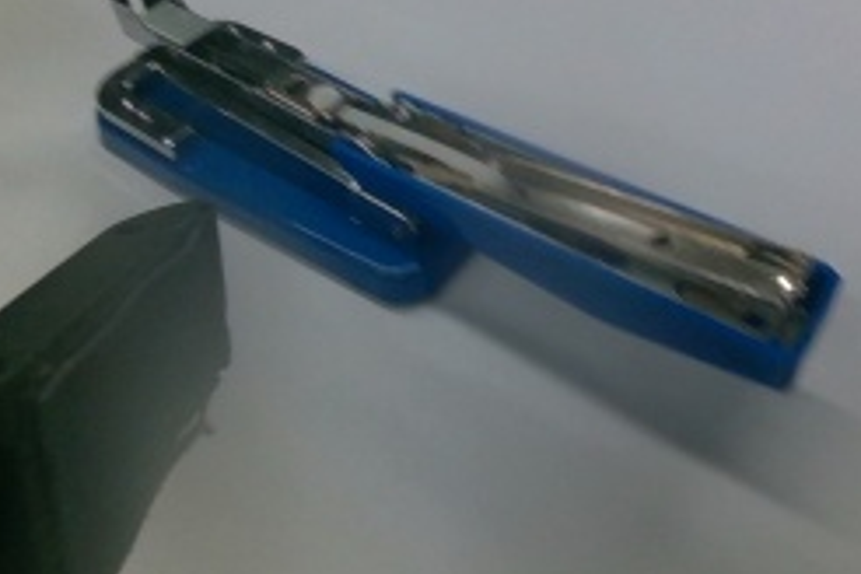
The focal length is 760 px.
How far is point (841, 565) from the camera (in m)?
0.137
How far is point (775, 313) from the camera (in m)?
0.131
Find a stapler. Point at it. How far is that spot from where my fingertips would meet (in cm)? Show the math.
Where the fingertips would meet: at (563, 221), depth: about 11.2 cm
Stapler: at (446, 194), depth: about 16.8 cm
Forward = object depth - fingertip depth = 16.8 - 11.2 = 5.6 cm
Right of the fingertips: about -2.1 cm
Down from the fingertips: about -0.3 cm
Distance = sqrt(forward^2 + right^2 + down^2) = sqrt(5.6^2 + (-2.1)^2 + (-0.3)^2) = 6.0 cm
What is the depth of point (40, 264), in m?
0.204
